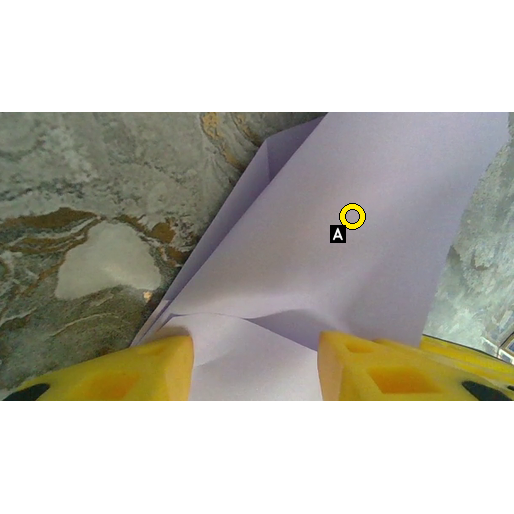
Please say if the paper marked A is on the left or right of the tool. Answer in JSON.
{"estimate": "right"}

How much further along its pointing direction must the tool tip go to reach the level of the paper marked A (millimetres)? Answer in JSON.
{"estimate_mm": 18}

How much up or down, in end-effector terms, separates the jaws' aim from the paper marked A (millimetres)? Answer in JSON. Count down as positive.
{"down_mm": -33}

